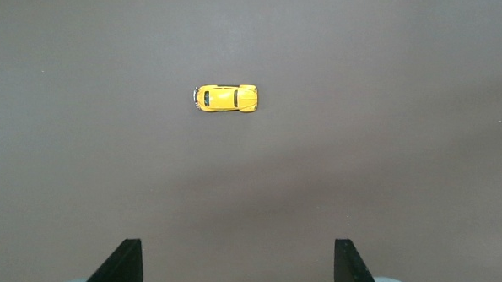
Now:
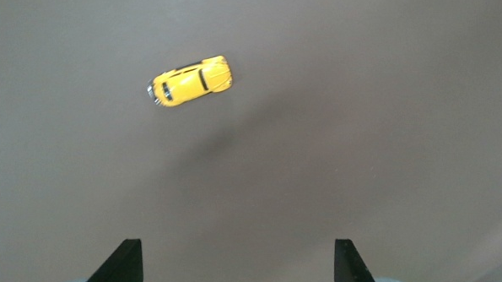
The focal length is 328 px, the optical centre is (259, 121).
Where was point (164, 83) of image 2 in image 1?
[207, 92]
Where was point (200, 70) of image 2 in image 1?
[236, 91]
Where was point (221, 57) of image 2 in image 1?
[254, 87]
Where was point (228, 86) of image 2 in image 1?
[252, 110]
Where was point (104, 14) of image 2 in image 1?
[182, 31]
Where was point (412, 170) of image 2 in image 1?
[381, 230]
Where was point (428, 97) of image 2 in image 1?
[408, 171]
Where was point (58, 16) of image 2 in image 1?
[151, 23]
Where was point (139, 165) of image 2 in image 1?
[164, 148]
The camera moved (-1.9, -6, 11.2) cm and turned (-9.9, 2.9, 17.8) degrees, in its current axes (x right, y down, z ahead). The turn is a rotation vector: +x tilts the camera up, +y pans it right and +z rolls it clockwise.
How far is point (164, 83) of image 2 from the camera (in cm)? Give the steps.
Same point in image 1: (207, 92)
Lens distortion: small
Corrected for the turn = (207, 92) rotated by (9.9, -2.9, -17.8) degrees = (173, 55)
Disparity in y = 55 - 83 = -28 px
Pixels from centre = 55 - 121 = -66 px
Depth = (focal length * move down - pixels from centre * move ahead) / disparity = (328 * (-6) - (-66) * 11.2) / (-28) = (-1968 - (-739.2)) / (-28) = -1228.8 / (-28) = 43.9 cm
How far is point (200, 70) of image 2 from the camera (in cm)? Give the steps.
Same point in image 1: (236, 91)
Lens distortion: small
Corrected for the turn = (236, 91) rotated by (9.9, -2.9, -17.8) degrees = (201, 44)
Disparity in y = 44 - 70 = -26 px
Pixels from centre = 44 - 121 = -77 px
Depth = (focal length * move down - pixels from centre * move ahead) / disparity = (328 * (-6) - (-77) * 11.2) / (-26) = (-1968 - (-862.4)) / (-26) = -1105.6 / (-26) = 42.5 cm
